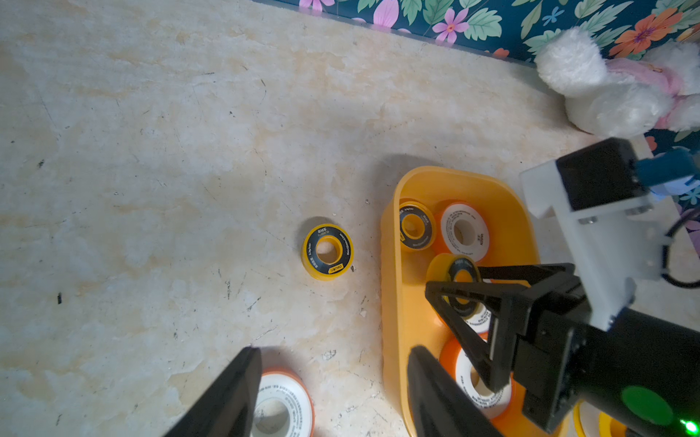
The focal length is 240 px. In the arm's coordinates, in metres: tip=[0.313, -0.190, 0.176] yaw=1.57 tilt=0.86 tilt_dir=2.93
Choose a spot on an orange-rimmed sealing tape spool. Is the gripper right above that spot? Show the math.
Orange-rimmed sealing tape spool: pixel (492, 402)
Going straight down, the gripper lands at: (301, 333)
Error right in the picture ≈ 0.188 m
Error up in the picture ≈ -0.060 m
Picture right, in the arm's axes = (cos(yaw), sin(yaw)) = (cos(1.57), sin(1.57)) = (0.001, 1.000)
Picture up, in the arm's axes = (-sin(yaw), cos(yaw)) = (-1.000, 0.001)
Move = error right × picture right + error up × picture up = 0.188 × (0.001, 1.000) + (-0.060) × (-1.000, 0.001) = (0.060, 0.188) m
Goal = tip + move = (0.313, -0.190) + (0.060, 0.188) = (0.373, -0.002) m
Length of the move = √(0.060² + 0.188²) = 0.197 m
Lined up (within 0.02 m)? 0.197 ≥ 0.02, so no
